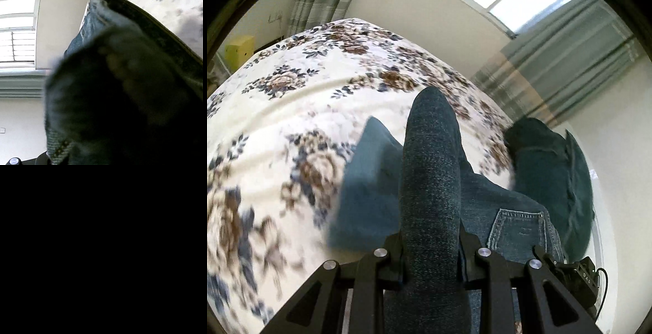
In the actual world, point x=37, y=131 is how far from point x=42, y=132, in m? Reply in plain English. In the real scene, point x=37, y=131 and point x=42, y=132 are separated by 0.07m, point to point.
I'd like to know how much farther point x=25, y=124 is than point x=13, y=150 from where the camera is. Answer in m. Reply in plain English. Depth-wise, point x=25, y=124 exceeds point x=13, y=150 by 0.35m.
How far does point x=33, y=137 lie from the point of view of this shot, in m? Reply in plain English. Measured from the camera, point x=33, y=137 is 1.41m away.
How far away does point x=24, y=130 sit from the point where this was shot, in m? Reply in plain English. The scene depth at point x=24, y=130 is 1.42m.
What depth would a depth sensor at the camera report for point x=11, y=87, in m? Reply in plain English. The camera sees point x=11, y=87 at a depth of 1.43m.
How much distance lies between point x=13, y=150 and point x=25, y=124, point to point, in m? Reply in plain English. The segment joining point x=13, y=150 and point x=25, y=124 has a length of 0.44m.
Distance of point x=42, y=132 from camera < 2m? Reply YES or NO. YES.
